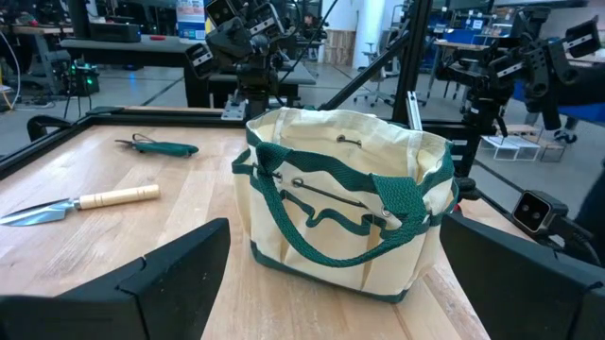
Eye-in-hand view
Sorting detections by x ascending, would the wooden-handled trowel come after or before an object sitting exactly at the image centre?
before
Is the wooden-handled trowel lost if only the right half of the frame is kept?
yes
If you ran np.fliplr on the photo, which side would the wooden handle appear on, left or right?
right
